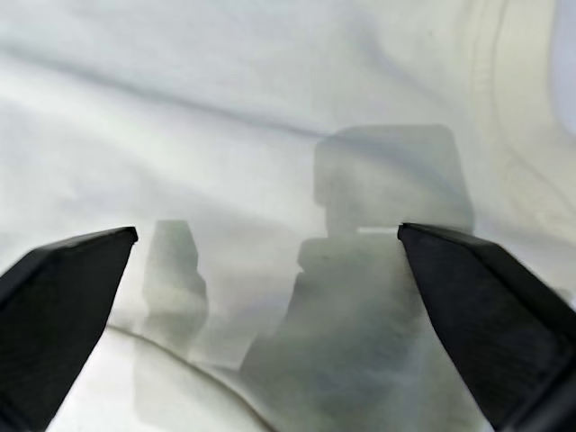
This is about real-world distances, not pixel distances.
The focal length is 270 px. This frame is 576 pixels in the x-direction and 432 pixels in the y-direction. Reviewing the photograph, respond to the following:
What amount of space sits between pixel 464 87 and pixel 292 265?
0.098m

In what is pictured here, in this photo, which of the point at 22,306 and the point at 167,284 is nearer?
the point at 22,306

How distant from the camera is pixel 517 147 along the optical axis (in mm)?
99

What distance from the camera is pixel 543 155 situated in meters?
0.096

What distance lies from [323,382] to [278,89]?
0.382ft

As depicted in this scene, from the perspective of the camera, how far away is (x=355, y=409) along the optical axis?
3.53 inches

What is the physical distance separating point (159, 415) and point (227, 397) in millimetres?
24

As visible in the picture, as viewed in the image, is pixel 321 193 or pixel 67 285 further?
pixel 321 193

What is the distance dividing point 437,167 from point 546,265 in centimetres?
4.7

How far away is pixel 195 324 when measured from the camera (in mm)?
104

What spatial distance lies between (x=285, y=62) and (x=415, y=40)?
56 mm

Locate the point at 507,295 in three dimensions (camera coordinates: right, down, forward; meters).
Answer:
(0.044, 0.014, 0.055)

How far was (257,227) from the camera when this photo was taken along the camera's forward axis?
108mm

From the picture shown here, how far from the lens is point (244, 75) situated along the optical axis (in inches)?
4.75

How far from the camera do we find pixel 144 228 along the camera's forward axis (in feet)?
0.371

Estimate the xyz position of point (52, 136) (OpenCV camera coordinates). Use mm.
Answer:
(-108, -42, 124)

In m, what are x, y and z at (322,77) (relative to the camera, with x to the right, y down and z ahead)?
(0.015, -0.064, 0.117)

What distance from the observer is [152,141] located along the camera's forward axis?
0.391 feet

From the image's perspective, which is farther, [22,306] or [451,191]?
[451,191]

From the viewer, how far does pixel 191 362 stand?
0.332ft

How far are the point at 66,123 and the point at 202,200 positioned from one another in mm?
77
